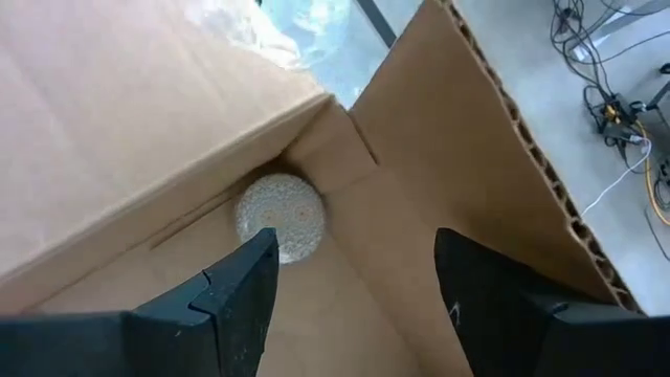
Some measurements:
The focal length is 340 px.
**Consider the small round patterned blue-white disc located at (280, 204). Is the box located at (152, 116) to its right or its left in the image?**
left

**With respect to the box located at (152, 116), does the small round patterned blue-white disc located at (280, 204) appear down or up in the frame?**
down

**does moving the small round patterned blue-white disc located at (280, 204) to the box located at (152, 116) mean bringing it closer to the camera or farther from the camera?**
closer

